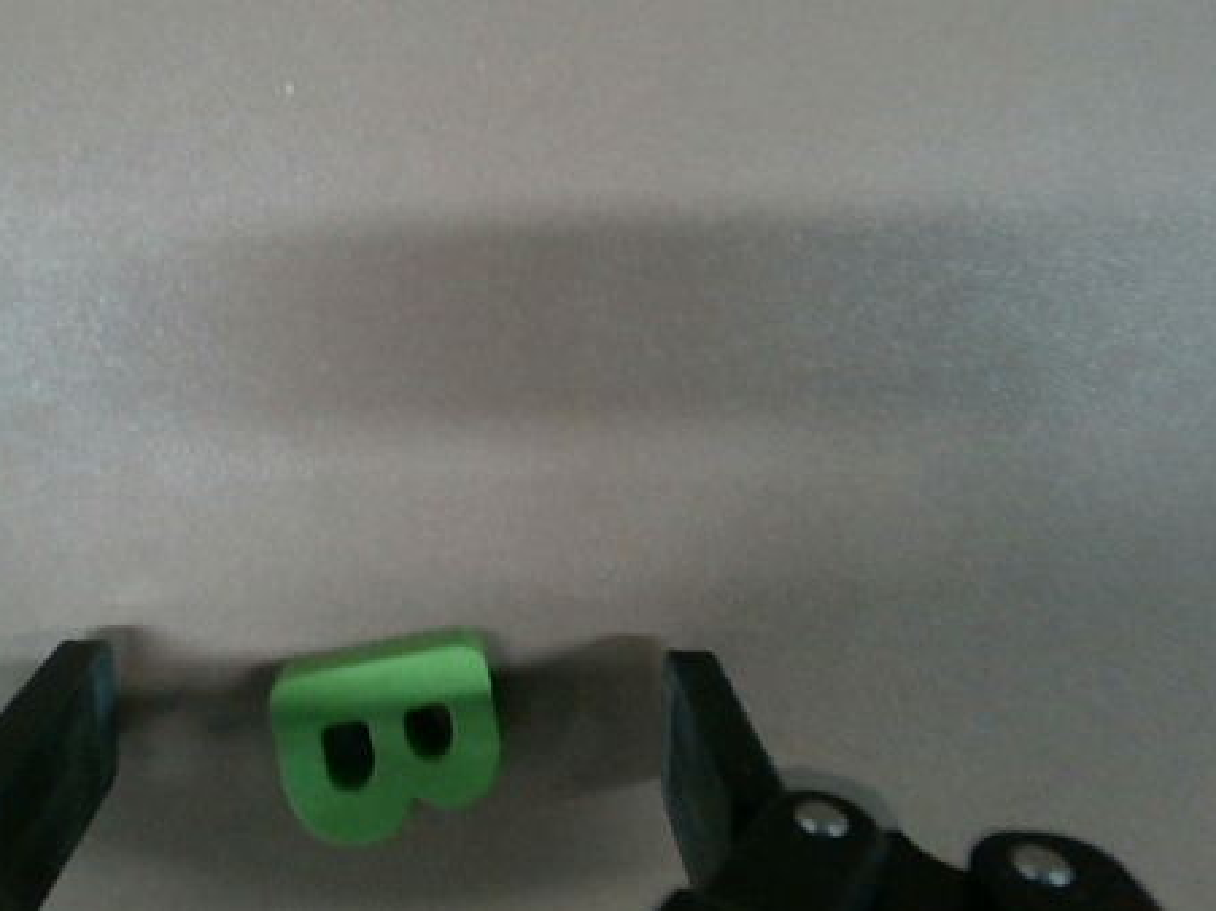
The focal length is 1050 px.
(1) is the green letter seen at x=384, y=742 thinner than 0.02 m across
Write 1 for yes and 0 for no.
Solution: 0
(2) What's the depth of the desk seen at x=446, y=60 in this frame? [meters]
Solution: 0.155 m.
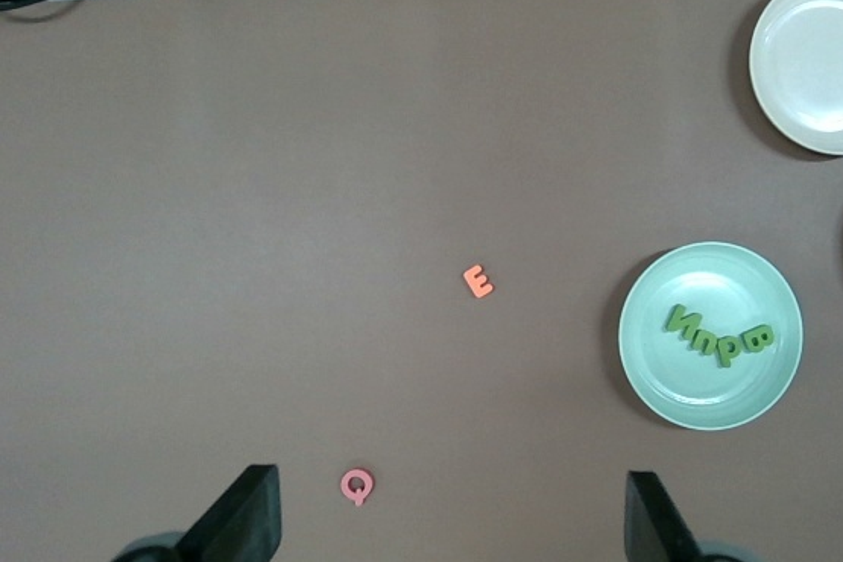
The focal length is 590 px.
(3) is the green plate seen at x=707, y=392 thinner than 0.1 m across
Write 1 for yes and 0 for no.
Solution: 0
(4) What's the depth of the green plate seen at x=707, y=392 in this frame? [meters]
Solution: 0.634 m.
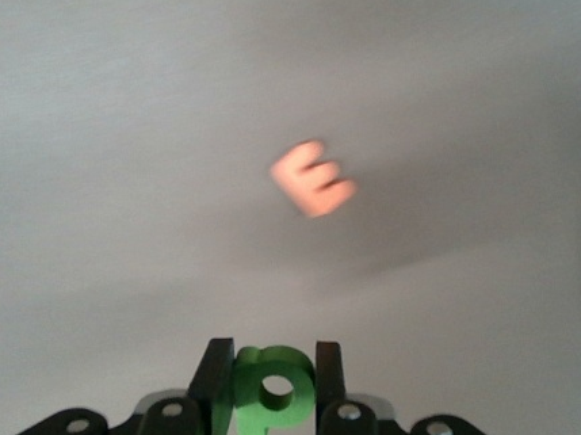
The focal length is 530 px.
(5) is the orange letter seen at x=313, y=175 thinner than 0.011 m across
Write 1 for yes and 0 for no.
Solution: 0
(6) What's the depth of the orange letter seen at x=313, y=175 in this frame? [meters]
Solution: 0.234 m.
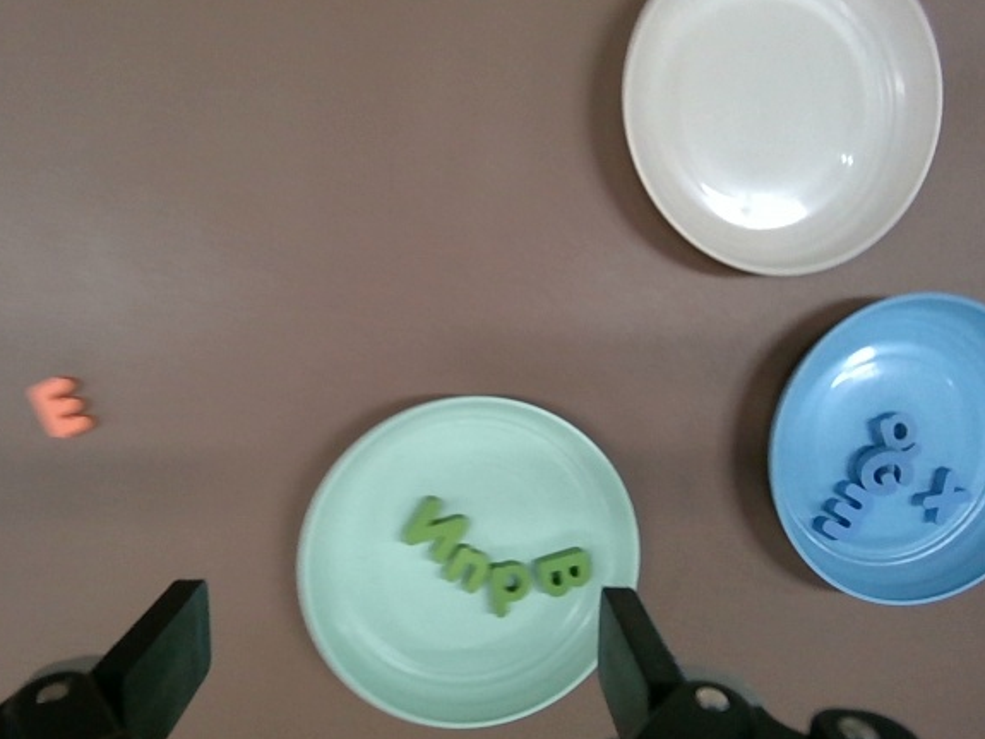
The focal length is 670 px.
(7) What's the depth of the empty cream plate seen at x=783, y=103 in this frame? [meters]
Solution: 0.405 m.
